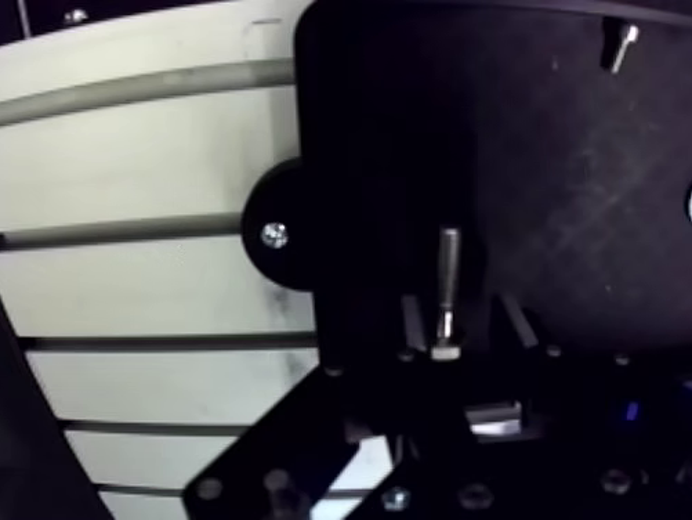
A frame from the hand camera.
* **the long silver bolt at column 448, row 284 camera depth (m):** 0.17
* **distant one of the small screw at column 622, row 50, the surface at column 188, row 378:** surface at column 188, row 378
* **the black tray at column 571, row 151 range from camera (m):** 0.16
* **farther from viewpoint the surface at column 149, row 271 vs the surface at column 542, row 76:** surface at column 149, row 271
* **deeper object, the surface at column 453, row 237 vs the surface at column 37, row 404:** surface at column 37, row 404
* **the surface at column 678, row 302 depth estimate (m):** 0.19
